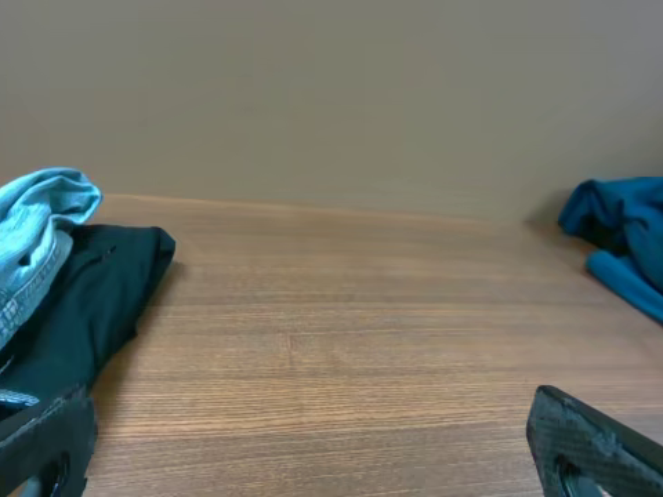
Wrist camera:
Looking at this photo, is the plain beige wall @ (315,95) farther from the camera than point (492,207)? (yes/no)
=> No
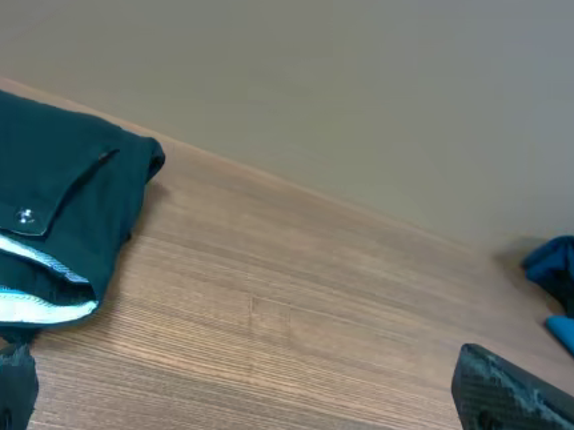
Looking at this photo, is point (302,292) farther from the camera than the small snap @ (25,217)? (yes/no)
=> Yes
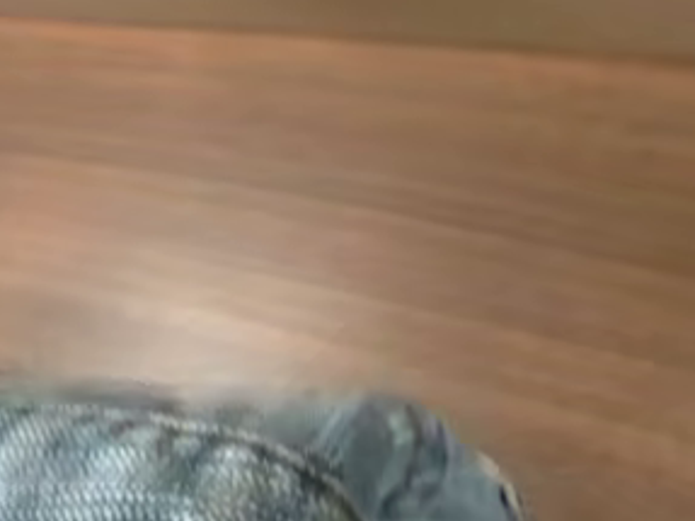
Looking at this photo, is point (42,112) farther from the camera than point (381,289)? (yes/no)
=> Yes
